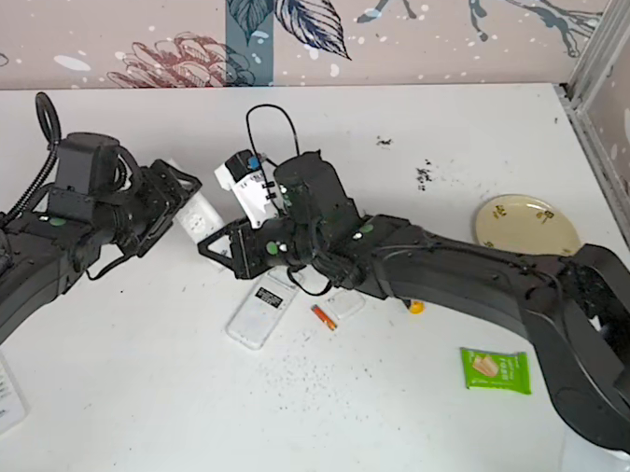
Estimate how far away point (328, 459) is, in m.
0.83
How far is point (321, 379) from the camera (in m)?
0.90
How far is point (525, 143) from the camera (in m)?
1.16
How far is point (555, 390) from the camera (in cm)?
51.7
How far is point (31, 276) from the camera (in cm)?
58.7
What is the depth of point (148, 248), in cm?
84.5
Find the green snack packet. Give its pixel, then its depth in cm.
(503, 370), 88.4 cm
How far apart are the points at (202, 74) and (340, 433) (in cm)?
65.6
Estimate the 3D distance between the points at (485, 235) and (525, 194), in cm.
12.5
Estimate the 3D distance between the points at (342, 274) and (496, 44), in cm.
69.8
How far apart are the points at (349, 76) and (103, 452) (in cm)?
75.6
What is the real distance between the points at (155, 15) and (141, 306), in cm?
48.8
